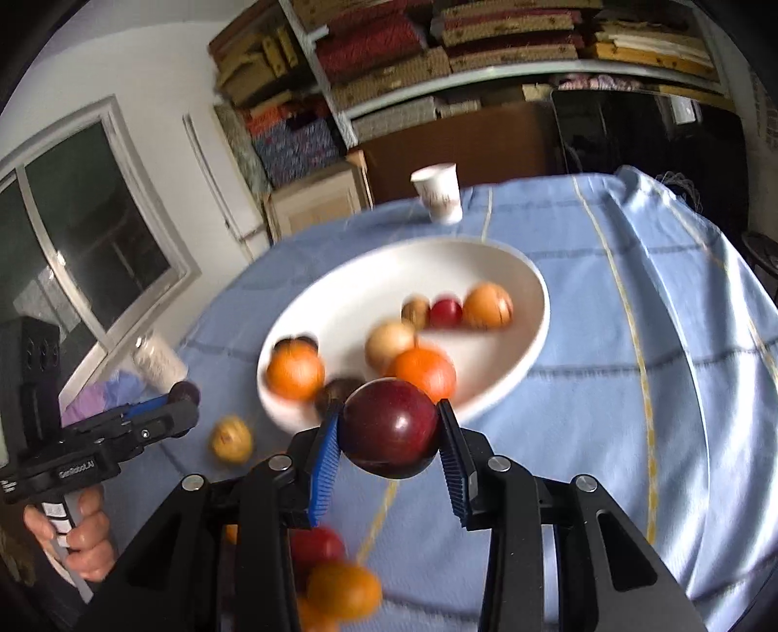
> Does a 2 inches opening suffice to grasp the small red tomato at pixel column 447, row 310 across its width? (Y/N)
Y
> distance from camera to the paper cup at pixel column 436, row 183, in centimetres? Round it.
The camera is 40 centimetres from the paper cup at pixel column 436, row 183.
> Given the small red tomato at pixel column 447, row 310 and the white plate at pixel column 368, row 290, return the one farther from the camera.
The white plate is the farther one.
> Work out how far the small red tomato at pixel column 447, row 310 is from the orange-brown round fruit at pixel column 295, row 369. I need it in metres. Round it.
0.13 metres
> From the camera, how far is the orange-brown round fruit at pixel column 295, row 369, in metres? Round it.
I'd estimate 0.22 metres.
